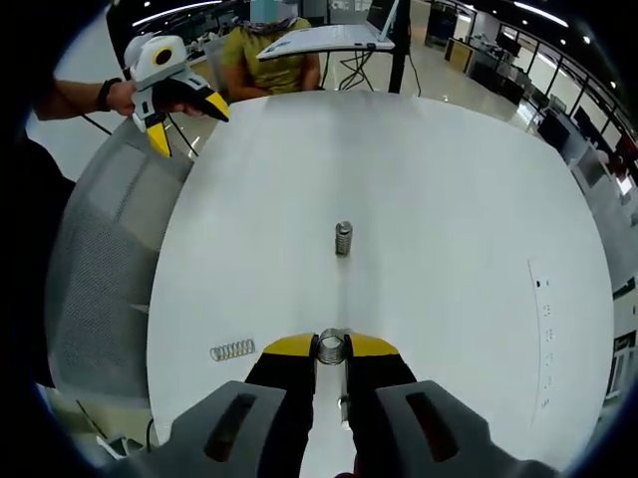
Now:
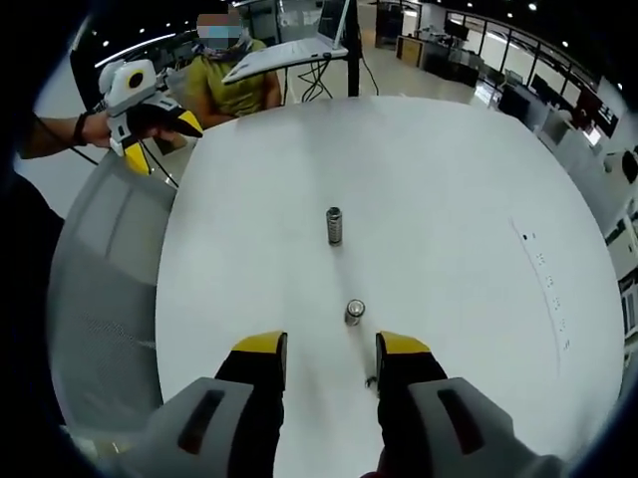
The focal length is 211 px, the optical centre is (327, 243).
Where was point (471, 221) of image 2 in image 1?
[487, 255]
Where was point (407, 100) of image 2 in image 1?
[448, 108]
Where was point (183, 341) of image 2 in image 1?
[177, 319]
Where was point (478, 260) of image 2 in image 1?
[483, 298]
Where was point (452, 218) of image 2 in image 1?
[468, 248]
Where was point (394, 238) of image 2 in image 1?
[404, 259]
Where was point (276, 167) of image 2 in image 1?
[299, 158]
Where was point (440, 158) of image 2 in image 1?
[470, 179]
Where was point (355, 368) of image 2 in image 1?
[335, 382]
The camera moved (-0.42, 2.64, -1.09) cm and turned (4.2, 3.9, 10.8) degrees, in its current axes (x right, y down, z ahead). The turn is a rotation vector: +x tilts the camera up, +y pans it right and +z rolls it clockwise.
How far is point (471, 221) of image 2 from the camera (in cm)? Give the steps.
In image 1: (487, 255)
Lens distortion: too large to triangulate
Depth ≈ 25.8 cm
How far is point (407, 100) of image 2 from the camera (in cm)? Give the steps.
In image 1: (448, 108)
Lens distortion: too large to triangulate
Depth ≈ 46.1 cm
